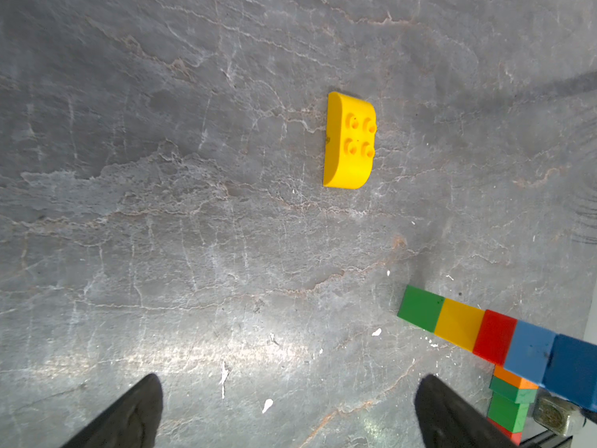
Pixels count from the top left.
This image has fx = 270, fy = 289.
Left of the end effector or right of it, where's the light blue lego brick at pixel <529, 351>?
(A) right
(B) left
(A)

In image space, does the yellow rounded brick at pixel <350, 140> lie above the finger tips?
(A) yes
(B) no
(A)

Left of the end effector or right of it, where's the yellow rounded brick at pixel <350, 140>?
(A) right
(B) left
(A)

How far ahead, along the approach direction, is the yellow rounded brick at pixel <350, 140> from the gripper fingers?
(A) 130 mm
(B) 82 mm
(A)

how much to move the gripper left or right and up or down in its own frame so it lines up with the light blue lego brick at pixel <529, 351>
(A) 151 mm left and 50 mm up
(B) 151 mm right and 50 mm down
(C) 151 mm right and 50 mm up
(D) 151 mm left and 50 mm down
(B)

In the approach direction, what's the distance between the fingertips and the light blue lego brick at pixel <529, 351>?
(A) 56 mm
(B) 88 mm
(A)

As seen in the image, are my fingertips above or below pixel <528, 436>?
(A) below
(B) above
(B)

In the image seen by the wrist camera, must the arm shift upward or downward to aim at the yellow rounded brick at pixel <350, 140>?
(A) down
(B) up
(B)

